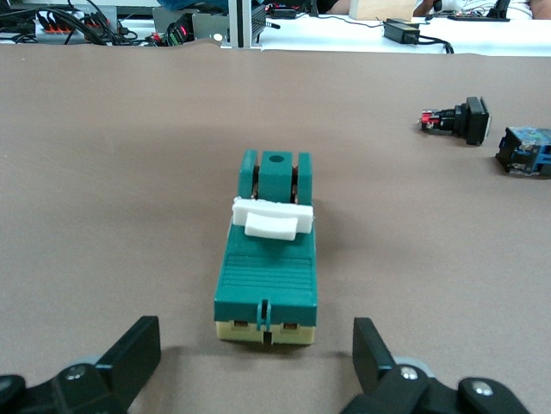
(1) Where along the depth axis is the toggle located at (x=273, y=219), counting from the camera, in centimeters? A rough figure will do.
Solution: Seen from the camera, the toggle located at (x=273, y=219) lies at a depth of 16 centimeters.
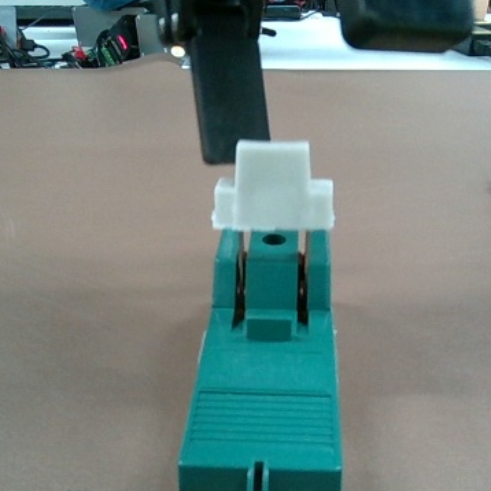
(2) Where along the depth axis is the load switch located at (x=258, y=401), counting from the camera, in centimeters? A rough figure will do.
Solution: Seen from the camera, the load switch located at (x=258, y=401) lies at a depth of 15 centimeters.
